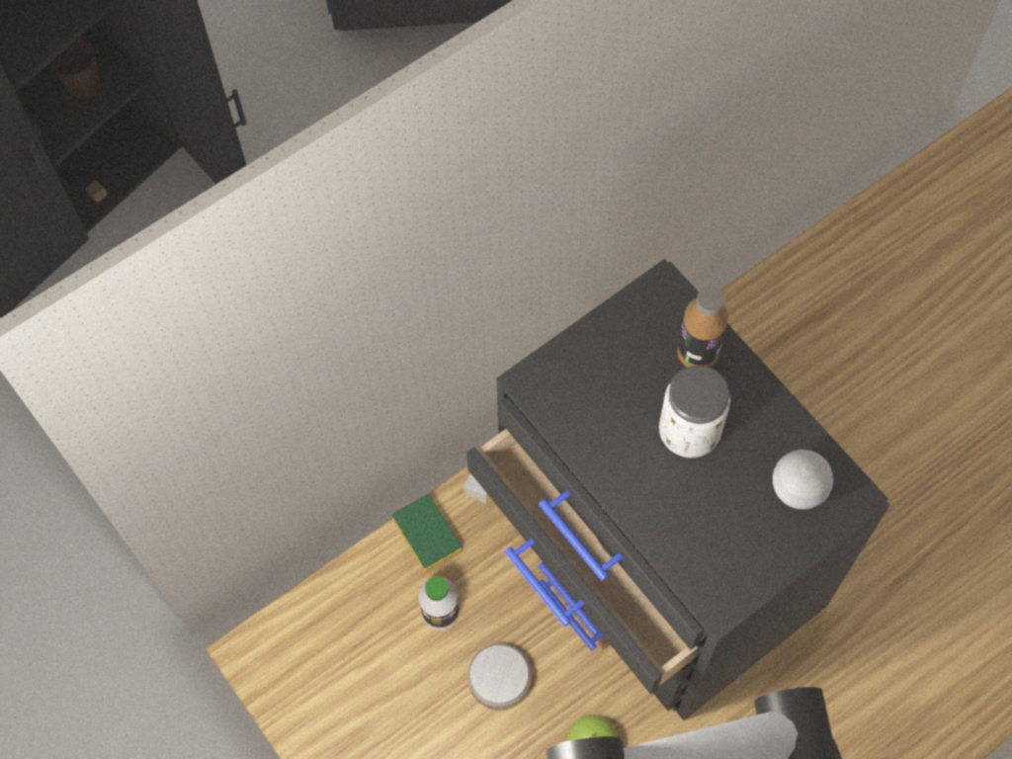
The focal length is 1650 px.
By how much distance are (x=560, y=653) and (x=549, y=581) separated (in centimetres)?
14.7

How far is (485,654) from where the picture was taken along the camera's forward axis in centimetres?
221.2

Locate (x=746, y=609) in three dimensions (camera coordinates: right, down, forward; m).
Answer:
(0.267, 0.255, 1.831)

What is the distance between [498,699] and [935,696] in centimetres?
58.9

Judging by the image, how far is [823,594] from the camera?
2.13m

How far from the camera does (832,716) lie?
2.21 metres

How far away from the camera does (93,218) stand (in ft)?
10.96

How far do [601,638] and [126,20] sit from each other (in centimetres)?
152.7

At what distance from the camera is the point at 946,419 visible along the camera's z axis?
237.7 centimetres

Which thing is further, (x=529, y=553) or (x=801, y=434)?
(x=529, y=553)

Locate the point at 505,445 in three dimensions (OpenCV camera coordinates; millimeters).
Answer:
(-1, 82, 2060)

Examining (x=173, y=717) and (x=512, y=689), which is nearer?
(x=512, y=689)

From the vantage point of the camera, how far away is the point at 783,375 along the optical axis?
240.8cm

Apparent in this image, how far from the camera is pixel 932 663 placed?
2.24 m

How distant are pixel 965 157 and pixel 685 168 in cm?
46.1

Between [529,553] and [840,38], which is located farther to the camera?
[840,38]

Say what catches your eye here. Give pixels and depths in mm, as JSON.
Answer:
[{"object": "jar", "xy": [694, 411], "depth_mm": 1804}, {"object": "ball", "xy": [802, 479], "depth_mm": 1823}]

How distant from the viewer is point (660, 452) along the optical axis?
1.91 m
